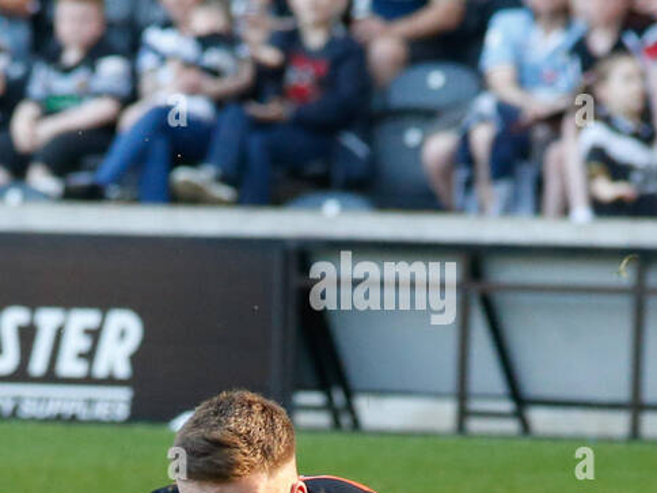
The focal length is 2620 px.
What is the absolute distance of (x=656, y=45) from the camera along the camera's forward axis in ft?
47.2

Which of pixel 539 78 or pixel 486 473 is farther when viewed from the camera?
pixel 539 78

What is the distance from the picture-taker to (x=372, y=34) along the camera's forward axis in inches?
616

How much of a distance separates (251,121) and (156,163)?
60cm

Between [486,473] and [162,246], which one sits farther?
[162,246]

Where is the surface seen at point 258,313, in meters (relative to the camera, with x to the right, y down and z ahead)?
(-0.38, 0.36, 14.11)

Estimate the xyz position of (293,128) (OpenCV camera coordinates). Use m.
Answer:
(-0.20, -0.68, 15.05)

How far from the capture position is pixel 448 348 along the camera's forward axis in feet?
47.6

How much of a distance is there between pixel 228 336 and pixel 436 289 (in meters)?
1.18

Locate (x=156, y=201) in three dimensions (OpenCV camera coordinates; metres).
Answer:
(-0.98, -0.25, 14.99)

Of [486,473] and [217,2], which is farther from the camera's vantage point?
[217,2]

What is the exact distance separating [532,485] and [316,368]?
3.95 metres

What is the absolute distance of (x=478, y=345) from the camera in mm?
14499

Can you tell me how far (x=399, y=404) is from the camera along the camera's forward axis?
575 inches

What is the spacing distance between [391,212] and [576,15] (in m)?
1.56

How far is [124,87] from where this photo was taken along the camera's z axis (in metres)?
15.7

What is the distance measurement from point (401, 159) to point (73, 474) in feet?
17.0

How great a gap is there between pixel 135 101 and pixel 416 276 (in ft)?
8.11

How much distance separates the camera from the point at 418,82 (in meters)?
15.5

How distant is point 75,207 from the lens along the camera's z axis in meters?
14.5

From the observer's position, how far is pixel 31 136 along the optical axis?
52.0 ft
